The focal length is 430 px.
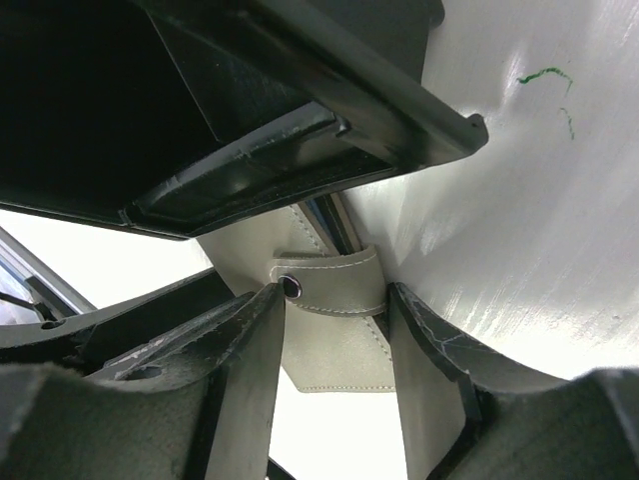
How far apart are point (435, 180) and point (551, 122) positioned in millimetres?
34

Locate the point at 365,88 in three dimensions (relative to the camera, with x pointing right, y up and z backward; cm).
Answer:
(0.7, 2.3, -6.6)

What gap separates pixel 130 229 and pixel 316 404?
140mm

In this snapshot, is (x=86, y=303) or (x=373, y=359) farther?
(x=86, y=303)

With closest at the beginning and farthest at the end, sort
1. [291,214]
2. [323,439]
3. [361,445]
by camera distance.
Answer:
[291,214] → [361,445] → [323,439]

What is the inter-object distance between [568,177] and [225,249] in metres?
0.12

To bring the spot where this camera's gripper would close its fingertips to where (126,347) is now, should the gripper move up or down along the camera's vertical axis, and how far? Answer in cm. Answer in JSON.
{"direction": "down", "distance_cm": 2.8}

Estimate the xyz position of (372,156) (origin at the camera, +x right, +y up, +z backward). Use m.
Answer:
(0.011, 0.017, -0.090)

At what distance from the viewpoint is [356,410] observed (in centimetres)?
20.9

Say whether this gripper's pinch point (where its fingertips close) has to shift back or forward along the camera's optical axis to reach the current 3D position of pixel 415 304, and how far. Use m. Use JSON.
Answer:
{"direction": "back", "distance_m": 0.031}

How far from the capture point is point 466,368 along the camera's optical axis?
7.5cm

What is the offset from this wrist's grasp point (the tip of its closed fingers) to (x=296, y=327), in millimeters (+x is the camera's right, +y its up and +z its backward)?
(-15, -17, -22)

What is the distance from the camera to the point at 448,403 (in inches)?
2.42

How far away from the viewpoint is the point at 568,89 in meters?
0.09

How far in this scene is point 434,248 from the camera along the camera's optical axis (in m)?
0.13

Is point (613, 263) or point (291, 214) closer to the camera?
point (613, 263)

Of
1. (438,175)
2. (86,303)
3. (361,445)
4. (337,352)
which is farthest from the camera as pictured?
(86,303)

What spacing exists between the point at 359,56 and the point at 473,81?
0.05 meters

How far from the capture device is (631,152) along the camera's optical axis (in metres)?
0.09

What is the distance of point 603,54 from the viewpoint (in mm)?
83

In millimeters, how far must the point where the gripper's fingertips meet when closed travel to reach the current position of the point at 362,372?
39

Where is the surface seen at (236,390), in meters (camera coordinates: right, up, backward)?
(-0.015, -0.027, -0.077)

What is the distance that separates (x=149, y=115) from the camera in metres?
0.14

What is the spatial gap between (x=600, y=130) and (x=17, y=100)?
151 mm

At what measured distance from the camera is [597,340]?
0.11 meters
